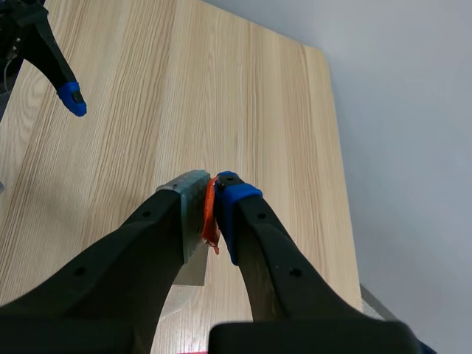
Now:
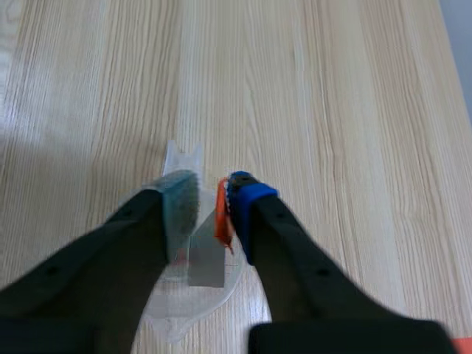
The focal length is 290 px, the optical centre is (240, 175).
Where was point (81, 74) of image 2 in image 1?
[85, 141]
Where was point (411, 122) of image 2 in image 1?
[312, 193]
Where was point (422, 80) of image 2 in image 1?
[321, 165]
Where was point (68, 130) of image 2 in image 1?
[72, 182]
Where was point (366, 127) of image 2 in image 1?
[281, 196]
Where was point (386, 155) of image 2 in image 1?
[293, 216]
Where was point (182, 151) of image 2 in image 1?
hidden
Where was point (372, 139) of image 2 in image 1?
[285, 204]
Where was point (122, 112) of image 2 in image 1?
[113, 172]
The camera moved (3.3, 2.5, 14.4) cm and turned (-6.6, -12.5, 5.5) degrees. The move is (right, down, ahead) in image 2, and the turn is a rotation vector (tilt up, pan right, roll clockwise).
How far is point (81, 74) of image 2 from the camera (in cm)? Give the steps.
Same point in image 1: (85, 141)
Lens distortion: small
Without the rotation = (85, 141) rotated by (6.6, 12.5, -5.5) degrees = (153, 122)
Parallax in x = 153 - 81 = 72 px
Pixels from centre = 153 - 240 = -87 px
Depth = (focal length * move right - pixels from centre * move ahead) / parallax = (290 * 3.3 - (-87) * 14.4) / 72 = (957 - (-1252.8)) / 72 = 2209.8 / 72 = 30.7 cm
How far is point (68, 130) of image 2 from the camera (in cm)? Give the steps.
Same point in image 1: (72, 182)
Lens distortion: small
Without the rotation = (72, 182) rotated by (6.6, 12.5, -5.5) degrees = (148, 161)
Parallax in x = 148 - 68 = 80 px
Pixels from centre = 148 - 240 = -92 px
Depth = (focal length * move right - pixels from centre * move ahead) / parallax = (290 * 3.3 - (-92) * 14.4) / 80 = (957 - (-1324.8)) / 80 = 2281.8 / 80 = 28.5 cm
